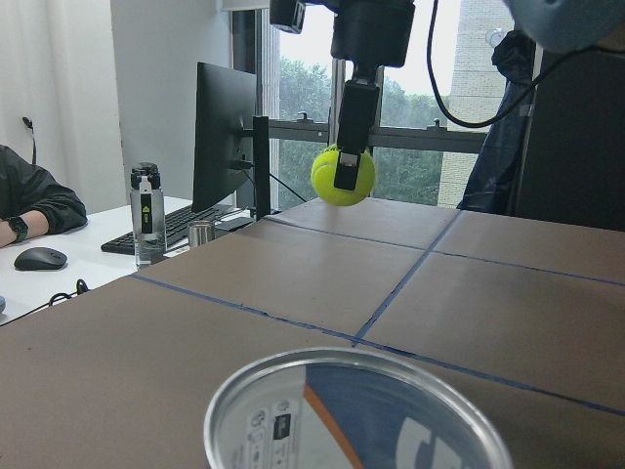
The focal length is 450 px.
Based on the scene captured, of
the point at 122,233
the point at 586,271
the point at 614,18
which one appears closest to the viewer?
the point at 614,18

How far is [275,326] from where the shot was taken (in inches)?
23.43

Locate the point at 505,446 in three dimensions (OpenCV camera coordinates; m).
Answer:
(0.171, 0.185, 0.402)

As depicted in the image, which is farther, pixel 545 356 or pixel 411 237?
pixel 411 237

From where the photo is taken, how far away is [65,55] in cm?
224.4

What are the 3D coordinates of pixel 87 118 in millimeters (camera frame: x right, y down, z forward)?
(-1142, -599, 2298)

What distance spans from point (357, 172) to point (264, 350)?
27.0cm

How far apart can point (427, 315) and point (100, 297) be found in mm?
473

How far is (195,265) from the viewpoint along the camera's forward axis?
2.606ft

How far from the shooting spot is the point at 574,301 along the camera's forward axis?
70.5cm

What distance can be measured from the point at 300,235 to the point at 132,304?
1.371 feet

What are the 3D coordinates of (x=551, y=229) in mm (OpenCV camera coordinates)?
(581, -19, 1108)

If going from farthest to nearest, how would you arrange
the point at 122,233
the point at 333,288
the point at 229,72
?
the point at 122,233
the point at 229,72
the point at 333,288

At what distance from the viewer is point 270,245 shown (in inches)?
35.97

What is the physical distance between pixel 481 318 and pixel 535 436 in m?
0.236

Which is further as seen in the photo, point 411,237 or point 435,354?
point 411,237

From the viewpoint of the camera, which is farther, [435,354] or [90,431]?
[435,354]

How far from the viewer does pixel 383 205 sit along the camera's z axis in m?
1.288

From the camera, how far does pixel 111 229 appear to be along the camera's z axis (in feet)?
4.326

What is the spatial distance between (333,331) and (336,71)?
3.068 ft

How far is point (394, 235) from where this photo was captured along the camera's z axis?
1001mm

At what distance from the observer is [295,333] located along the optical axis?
1.903ft

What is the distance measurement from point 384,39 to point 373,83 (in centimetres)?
3.2
